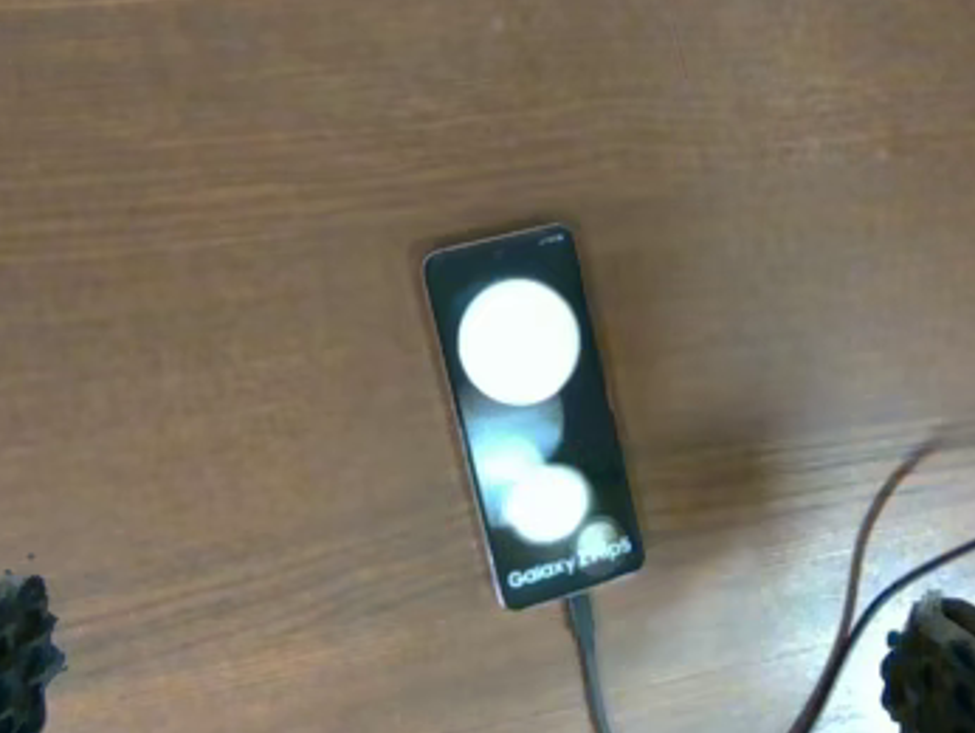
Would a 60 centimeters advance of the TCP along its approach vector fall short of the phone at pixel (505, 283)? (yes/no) no
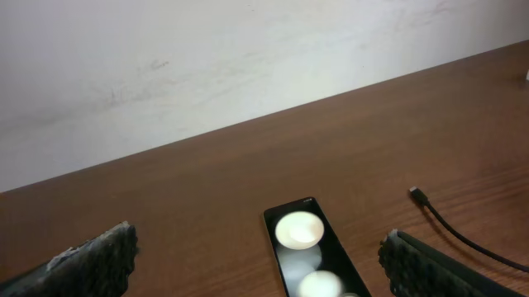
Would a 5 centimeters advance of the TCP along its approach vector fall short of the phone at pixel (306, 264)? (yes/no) yes
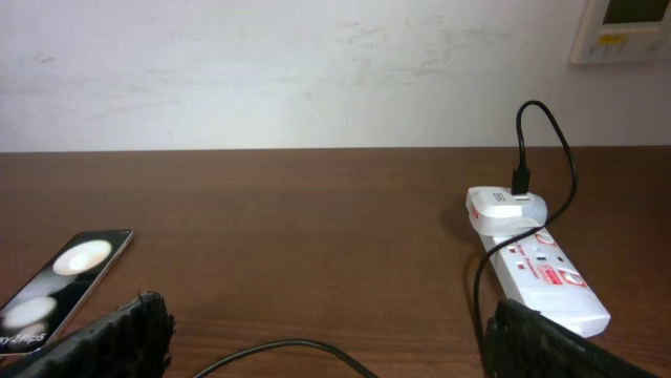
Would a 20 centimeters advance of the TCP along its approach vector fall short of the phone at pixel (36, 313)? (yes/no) no
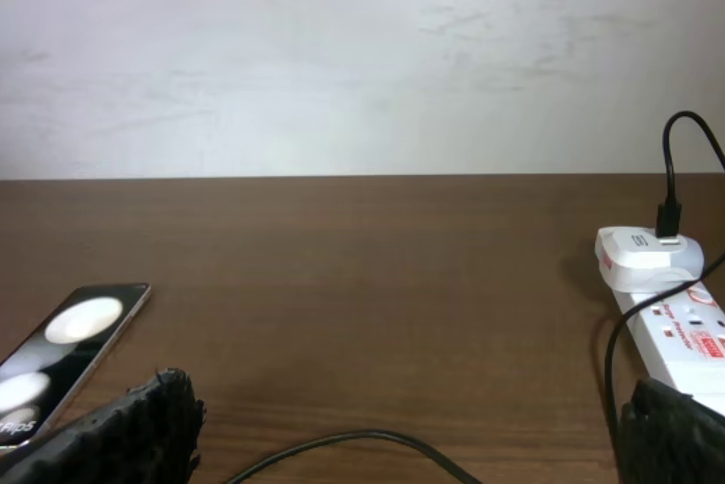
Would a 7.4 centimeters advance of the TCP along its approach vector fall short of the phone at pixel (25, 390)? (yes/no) yes
